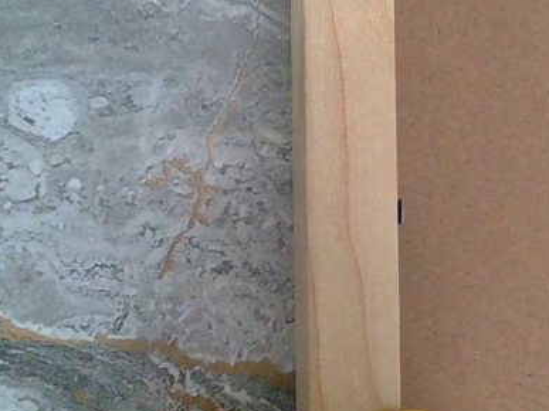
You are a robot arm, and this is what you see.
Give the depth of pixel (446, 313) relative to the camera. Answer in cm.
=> Somewhere near 10.3 cm.
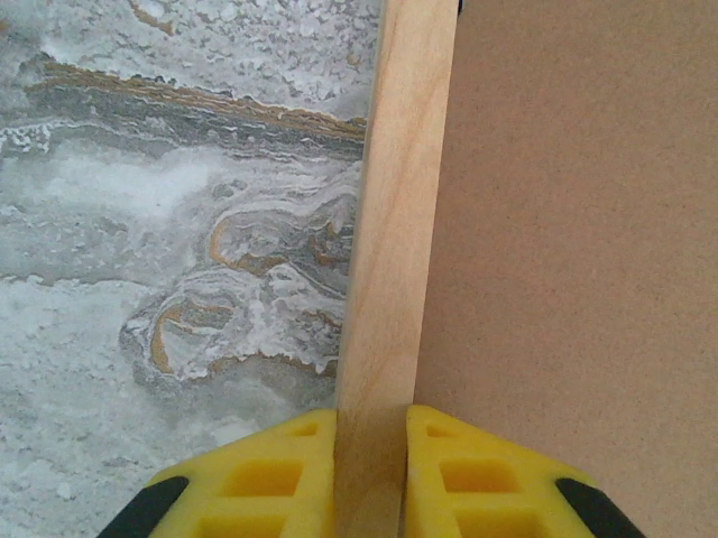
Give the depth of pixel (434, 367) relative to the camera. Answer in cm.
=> Somewhere near 10.3 cm.
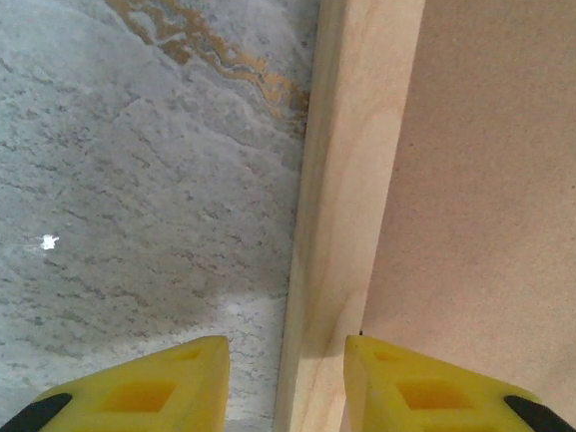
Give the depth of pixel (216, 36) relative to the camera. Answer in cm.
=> Somewhere near 7.6 cm.
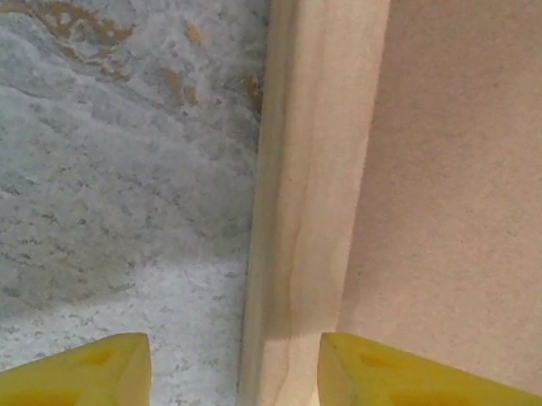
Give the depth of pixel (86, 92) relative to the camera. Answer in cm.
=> Somewhere near 8.6 cm.
